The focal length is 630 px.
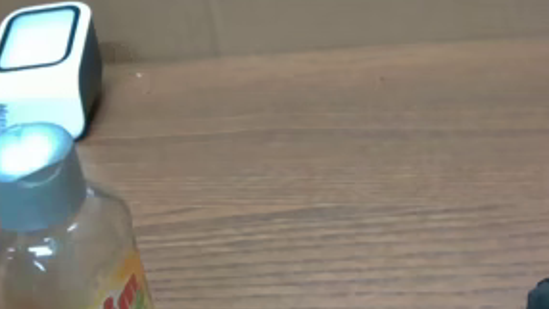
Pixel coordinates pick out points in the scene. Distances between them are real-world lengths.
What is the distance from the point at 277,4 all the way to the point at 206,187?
0.802ft

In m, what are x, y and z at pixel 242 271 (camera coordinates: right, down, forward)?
(-0.019, 0.068, 0.376)

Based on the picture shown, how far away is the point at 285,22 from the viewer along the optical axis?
0.62 metres

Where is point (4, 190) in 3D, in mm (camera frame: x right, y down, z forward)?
(-86, 12, 194)

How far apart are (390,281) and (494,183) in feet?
0.37

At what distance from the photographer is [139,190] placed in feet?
1.50

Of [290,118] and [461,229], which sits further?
[290,118]

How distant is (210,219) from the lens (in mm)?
421

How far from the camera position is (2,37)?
0.54 m

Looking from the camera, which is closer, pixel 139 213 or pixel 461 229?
pixel 461 229

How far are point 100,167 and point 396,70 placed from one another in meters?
0.28

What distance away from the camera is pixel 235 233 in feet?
1.34

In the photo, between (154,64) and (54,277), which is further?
(154,64)

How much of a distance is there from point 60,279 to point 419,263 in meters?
0.22

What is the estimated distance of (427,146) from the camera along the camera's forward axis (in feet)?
1.52

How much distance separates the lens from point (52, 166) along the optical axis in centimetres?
19.7

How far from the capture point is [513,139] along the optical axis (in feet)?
1.51

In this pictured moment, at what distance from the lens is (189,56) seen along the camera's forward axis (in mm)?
662

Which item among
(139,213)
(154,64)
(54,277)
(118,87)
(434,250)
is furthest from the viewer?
(154,64)

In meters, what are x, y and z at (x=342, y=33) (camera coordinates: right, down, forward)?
(0.068, -0.122, 0.625)

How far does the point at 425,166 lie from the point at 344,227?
8.5 centimetres

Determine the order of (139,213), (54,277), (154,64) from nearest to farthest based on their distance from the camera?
(54,277) → (139,213) → (154,64)

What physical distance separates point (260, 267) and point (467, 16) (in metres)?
0.35
